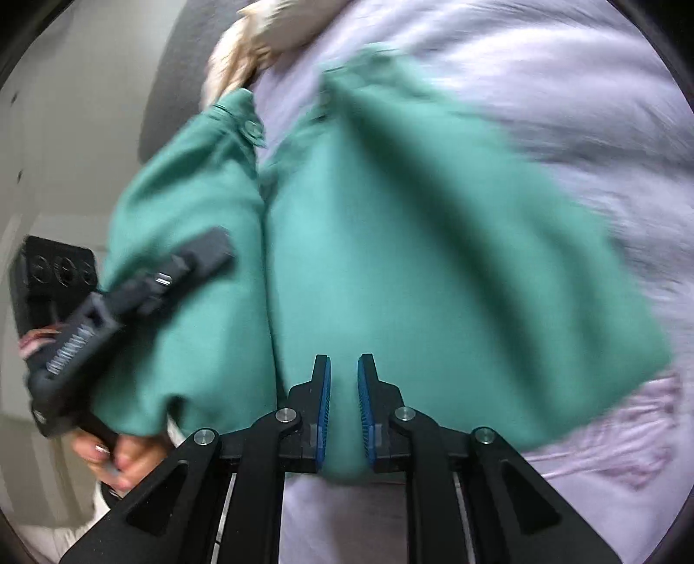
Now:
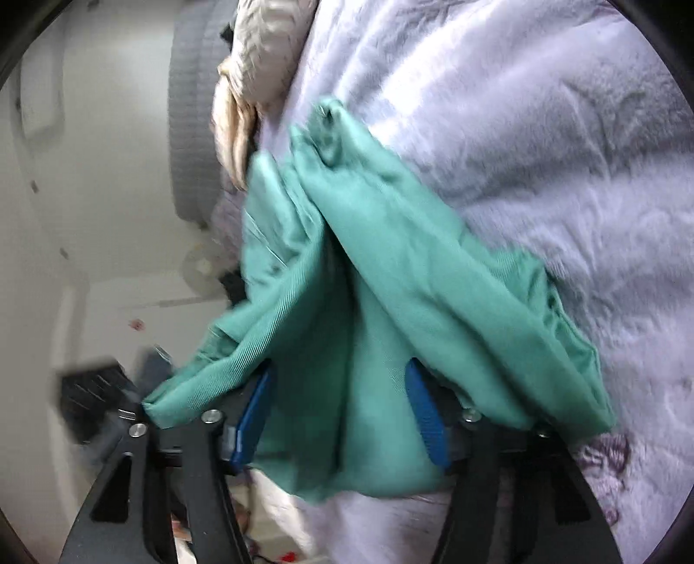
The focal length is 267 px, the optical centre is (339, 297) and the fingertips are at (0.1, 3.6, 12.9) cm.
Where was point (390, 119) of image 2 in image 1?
[460, 76]
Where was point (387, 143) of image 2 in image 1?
[455, 93]
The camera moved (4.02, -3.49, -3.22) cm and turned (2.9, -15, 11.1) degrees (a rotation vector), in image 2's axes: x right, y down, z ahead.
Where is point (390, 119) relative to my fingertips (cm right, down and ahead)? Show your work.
In image 1: (460, 76)
Lens distortion: too large to triangulate
Depth ≈ 11.7 cm
Right of the camera ≈ 2.7 cm
Down from the camera ≈ -9.4 cm
Offset = (right, down, depth) − fingertips = (2.7, -9.4, 11.7) − (0.1, 3.6, 12.9) = (2.6, -13.0, -1.2) cm
Between the fingers? no
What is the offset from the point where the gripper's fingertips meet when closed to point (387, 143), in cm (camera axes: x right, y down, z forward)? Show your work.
In image 1: (455, 93)
Lens distortion: too large to triangulate
Depth ≈ 12.3 cm
Right of the camera ≈ 2.6 cm
Down from the camera ≈ -8.1 cm
Offset = (right, down, depth) − fingertips = (2.6, -8.1, 12.3) − (0.1, 3.6, 12.9) = (2.5, -11.7, -0.6) cm
Between the fingers? no
